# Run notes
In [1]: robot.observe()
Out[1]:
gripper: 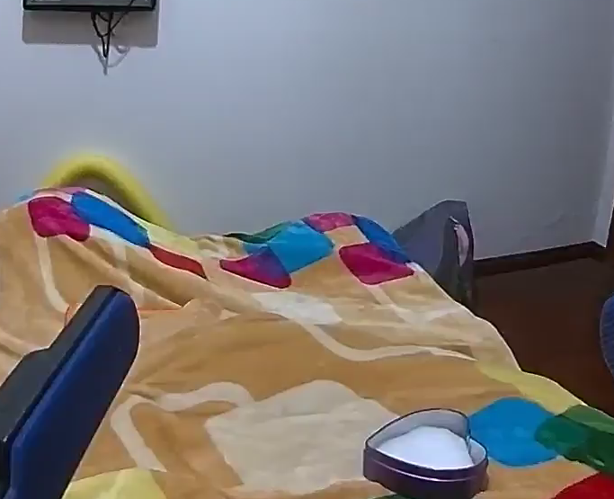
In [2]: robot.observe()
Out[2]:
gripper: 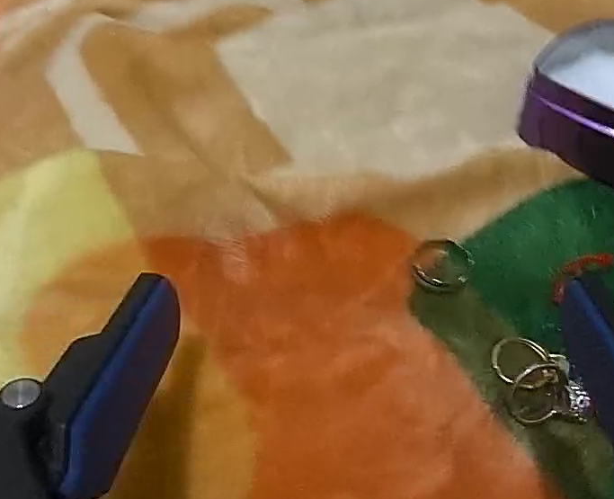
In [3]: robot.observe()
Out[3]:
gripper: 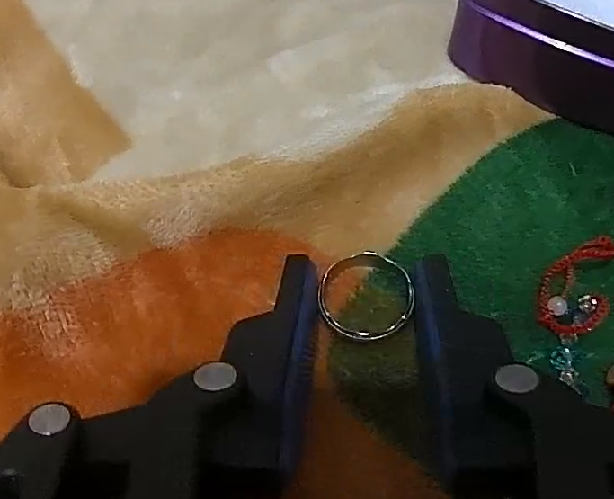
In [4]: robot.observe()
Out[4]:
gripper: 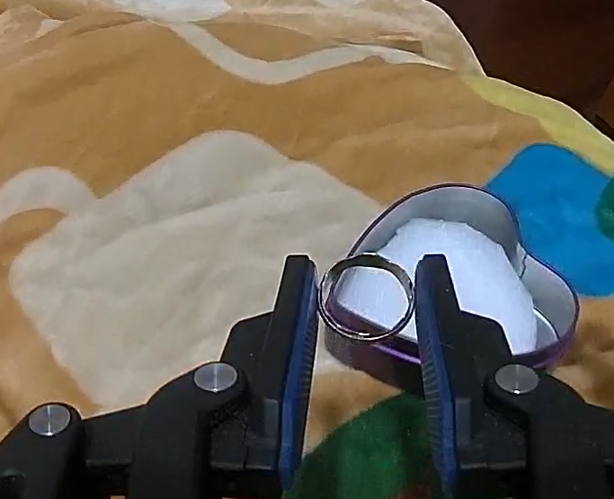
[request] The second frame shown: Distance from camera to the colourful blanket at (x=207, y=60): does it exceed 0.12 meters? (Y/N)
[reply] Y
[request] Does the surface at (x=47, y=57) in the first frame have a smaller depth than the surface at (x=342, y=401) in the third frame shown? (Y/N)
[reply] N
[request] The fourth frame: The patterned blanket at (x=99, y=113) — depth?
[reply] About 0.28 meters
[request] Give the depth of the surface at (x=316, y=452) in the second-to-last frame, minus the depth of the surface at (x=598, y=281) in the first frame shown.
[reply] -2.02 meters
